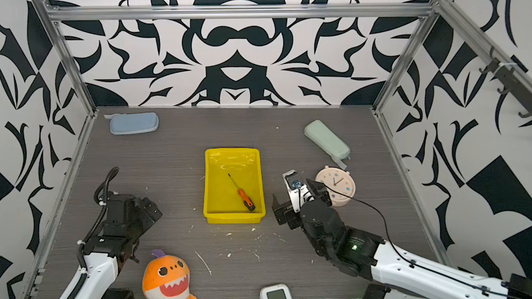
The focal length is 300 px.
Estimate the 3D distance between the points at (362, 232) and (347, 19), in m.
0.714
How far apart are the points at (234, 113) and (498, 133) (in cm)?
81.5
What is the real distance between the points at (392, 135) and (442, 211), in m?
0.373
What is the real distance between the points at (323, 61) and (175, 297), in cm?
92.0
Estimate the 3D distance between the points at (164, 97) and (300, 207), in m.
0.809
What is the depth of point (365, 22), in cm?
100.5
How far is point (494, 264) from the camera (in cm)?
75.0
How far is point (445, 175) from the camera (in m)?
0.913
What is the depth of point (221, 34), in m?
1.038
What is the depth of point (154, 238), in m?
0.901
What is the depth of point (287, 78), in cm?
117.1
